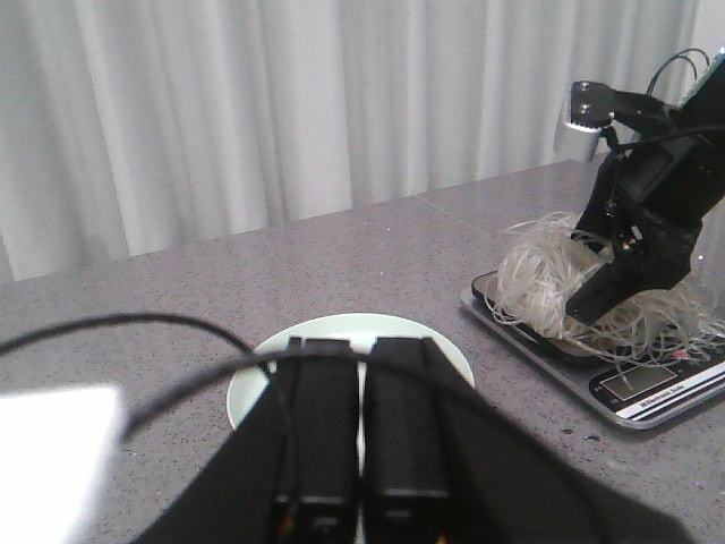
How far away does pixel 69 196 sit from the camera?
68.1 cm

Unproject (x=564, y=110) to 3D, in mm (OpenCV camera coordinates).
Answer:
(133, -90, 371)

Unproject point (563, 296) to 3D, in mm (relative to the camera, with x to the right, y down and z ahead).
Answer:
(145, 36, 406)

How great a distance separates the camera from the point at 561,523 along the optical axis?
61 mm

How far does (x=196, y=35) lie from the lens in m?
0.653

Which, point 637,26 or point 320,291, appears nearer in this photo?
point 320,291

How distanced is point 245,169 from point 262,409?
669 mm

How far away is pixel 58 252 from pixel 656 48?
38.76 inches

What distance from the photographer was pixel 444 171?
0.886 metres

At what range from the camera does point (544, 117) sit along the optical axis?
92.9cm

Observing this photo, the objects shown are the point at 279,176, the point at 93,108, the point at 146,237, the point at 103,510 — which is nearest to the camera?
the point at 103,510

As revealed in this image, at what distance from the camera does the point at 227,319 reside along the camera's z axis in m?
0.553

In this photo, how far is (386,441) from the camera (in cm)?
8.4

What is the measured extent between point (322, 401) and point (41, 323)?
0.575 metres

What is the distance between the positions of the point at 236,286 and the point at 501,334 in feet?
0.975

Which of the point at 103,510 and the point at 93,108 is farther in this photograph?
the point at 93,108

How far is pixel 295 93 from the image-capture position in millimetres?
730

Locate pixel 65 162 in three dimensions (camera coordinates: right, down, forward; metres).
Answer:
(-0.354, -0.100, 0.665)

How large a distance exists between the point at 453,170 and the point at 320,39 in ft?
1.012

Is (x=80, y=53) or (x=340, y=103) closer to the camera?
(x=80, y=53)

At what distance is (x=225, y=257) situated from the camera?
2.236ft

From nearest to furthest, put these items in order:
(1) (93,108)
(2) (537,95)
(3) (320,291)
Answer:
(3) (320,291), (1) (93,108), (2) (537,95)

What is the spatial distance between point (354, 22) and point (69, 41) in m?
0.340
